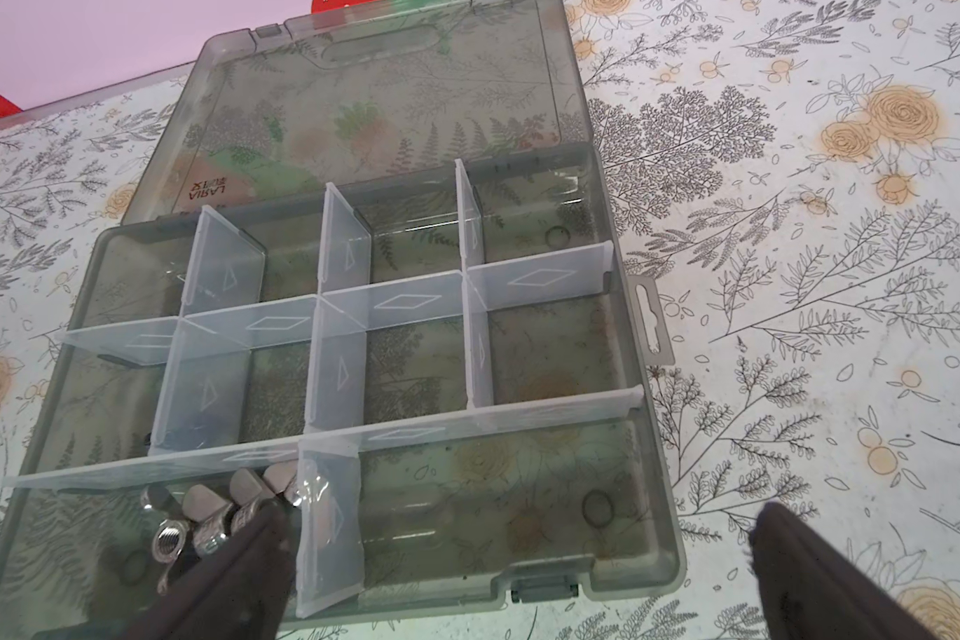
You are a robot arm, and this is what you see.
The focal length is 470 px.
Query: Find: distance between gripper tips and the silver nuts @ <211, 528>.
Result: 22 centimetres
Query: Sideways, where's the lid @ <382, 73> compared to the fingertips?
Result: left 11 centimetres
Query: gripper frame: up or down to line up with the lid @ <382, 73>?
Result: up
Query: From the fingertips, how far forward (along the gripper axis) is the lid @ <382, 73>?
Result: 34 centimetres
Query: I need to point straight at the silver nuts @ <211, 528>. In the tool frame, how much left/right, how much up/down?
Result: left 15 centimetres and down 12 centimetres
